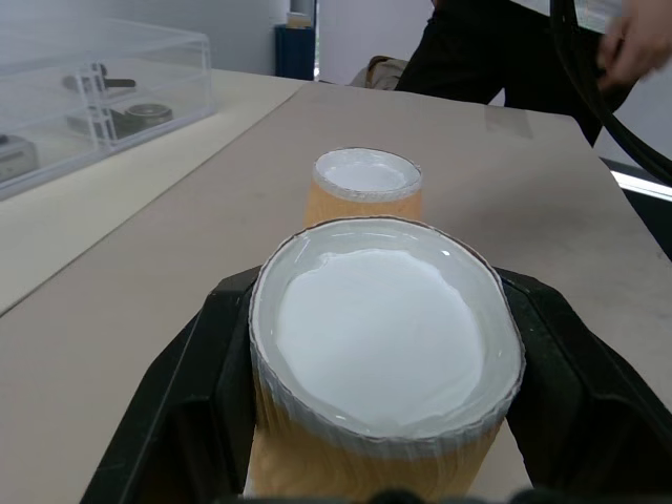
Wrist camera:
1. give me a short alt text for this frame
A dark gripper holds a container with something white inside above a table.
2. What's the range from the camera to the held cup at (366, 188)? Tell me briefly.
It's roughly 18.8 cm from the lens.
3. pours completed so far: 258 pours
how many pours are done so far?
258 pours have been completed so far.
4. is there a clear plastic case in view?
Yes, on the left.
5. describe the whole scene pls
Black gripper fingers hold a tan cup with a pale rim and white contents, and a similar cup stands behind it on a beige tabletop. A clear case with a few items inside is on the left. Someone in dark trousers is at the far end, with a hand near some dark cables.
